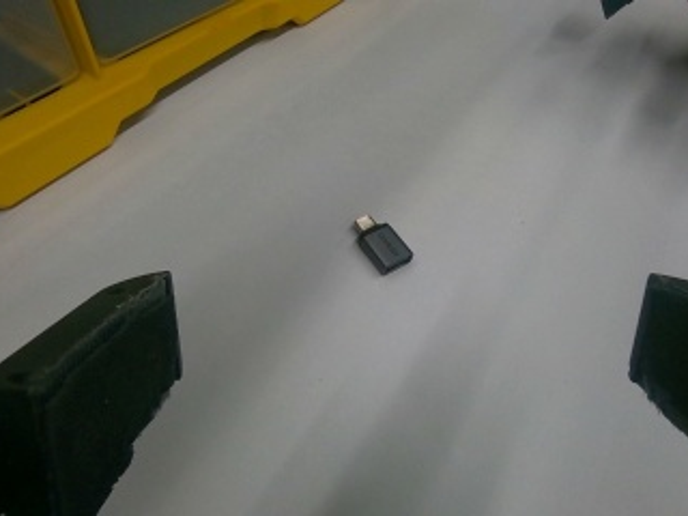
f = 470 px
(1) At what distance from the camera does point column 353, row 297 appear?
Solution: 181 millimetres
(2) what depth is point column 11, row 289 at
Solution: 169 millimetres
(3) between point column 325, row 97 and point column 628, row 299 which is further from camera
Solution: Point column 325, row 97
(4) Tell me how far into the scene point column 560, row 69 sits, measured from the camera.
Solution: 295 millimetres
